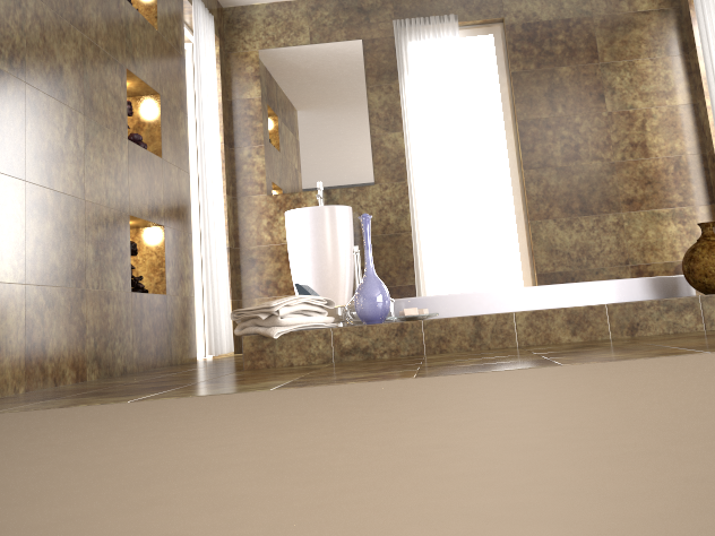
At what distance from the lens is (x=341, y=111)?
22.9 feet

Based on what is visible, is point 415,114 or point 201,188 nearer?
point 201,188

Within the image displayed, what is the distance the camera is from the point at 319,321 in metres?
3.77

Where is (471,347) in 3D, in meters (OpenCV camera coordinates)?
(0.41, 0.28, 3.65)

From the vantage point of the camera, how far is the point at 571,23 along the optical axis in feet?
22.5

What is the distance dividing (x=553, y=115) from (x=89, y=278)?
3874 mm

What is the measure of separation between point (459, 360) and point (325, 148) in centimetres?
416

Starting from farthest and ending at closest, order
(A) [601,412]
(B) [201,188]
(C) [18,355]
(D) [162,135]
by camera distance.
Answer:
(B) [201,188] → (D) [162,135] → (C) [18,355] → (A) [601,412]

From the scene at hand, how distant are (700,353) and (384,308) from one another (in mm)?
1590

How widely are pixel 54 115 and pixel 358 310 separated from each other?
4.53 feet

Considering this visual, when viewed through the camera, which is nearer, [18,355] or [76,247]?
[18,355]

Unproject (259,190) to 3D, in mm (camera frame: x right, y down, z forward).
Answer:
(-697, -552, 7003)

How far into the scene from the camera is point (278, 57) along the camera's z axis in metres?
7.03

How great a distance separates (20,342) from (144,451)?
2276 mm

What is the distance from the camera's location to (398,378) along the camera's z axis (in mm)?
2354

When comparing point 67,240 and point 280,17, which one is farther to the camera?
point 280,17

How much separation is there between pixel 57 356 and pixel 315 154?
354 centimetres

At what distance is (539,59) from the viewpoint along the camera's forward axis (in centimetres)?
687

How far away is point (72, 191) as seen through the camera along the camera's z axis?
3.92 meters

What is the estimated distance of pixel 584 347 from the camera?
309cm

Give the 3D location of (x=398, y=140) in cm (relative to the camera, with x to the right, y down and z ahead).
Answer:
(29, -90, 694)

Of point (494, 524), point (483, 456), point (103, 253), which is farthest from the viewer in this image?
point (103, 253)

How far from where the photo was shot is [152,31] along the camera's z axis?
16.9ft
